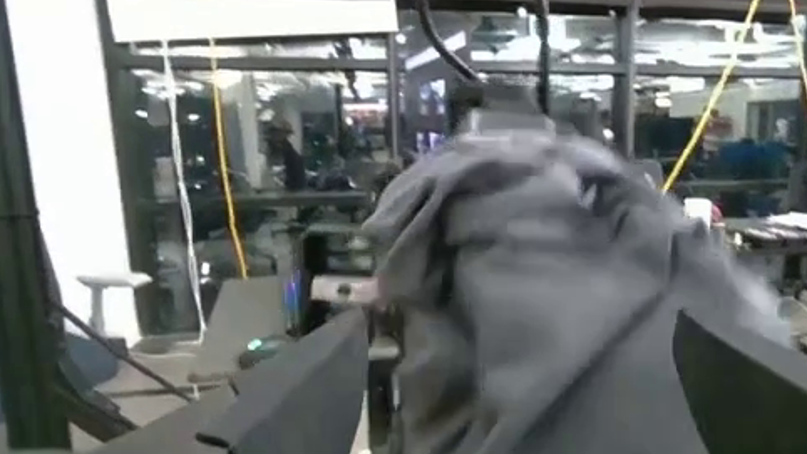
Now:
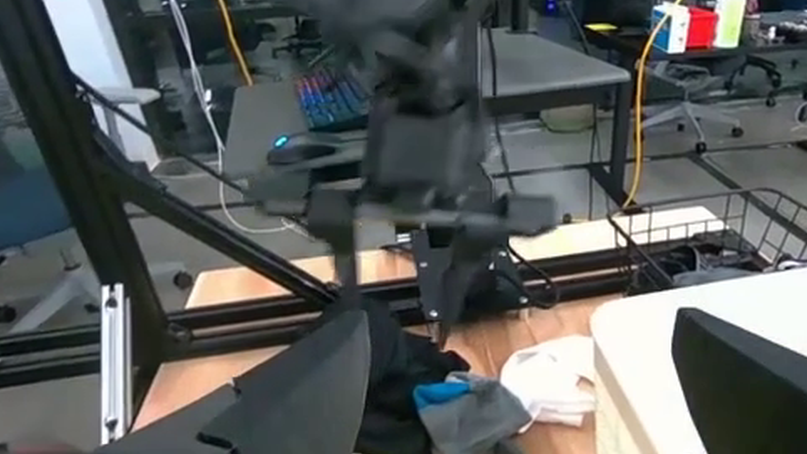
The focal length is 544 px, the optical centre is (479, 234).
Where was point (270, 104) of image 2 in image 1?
[253, 303]
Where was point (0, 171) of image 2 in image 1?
out of view
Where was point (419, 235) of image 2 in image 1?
[380, 453]
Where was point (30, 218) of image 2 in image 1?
out of view
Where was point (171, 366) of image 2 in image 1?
out of view
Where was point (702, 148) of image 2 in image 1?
hidden
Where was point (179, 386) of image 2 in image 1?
out of view
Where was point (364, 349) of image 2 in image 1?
on the gripper
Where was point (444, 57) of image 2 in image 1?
moved
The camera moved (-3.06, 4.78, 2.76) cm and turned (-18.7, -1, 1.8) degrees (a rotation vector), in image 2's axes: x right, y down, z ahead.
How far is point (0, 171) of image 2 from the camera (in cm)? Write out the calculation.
In image 1: out of view, so can't triangulate
Depth by eye ≈ 177.7 cm
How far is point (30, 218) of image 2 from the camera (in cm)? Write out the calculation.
In image 1: out of view, so can't triangulate
Depth by eye ≈ 169.5 cm
